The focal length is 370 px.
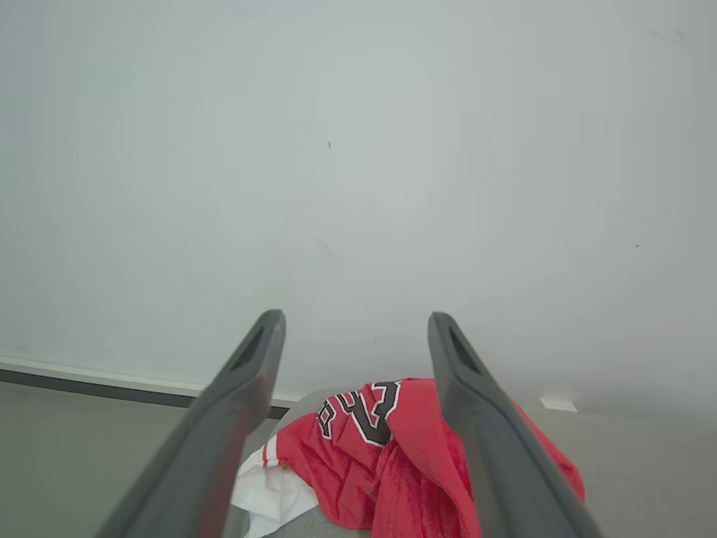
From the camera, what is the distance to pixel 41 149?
1.756ft

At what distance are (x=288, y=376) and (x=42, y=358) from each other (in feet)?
1.62

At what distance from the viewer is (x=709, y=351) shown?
706 mm

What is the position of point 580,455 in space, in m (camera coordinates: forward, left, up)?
(0.402, -0.258, -0.216)

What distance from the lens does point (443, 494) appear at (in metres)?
0.28

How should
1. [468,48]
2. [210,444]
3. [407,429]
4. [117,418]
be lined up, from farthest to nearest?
1. [117,418]
2. [468,48]
3. [407,429]
4. [210,444]

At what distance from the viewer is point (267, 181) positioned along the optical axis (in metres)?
0.56

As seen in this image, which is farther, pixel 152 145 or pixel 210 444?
pixel 152 145

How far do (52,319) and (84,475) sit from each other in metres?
0.29

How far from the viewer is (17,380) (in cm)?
72.5

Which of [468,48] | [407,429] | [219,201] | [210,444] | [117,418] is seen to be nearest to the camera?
[210,444]

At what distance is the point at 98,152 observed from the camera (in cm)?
53.9

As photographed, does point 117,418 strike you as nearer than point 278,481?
No

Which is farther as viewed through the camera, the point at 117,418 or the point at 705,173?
the point at 117,418

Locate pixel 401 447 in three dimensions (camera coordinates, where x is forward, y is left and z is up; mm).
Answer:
(309, -37, -156)

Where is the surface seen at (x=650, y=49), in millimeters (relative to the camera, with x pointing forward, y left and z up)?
(473, -378, 284)

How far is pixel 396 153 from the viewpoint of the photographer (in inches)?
21.34

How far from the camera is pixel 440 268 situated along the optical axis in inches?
24.67

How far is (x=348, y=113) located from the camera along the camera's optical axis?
518 mm

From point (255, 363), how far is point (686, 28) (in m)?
0.67

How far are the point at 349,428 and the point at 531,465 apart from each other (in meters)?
0.30

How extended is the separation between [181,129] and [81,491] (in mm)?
615

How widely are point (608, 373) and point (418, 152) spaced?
61.4 cm
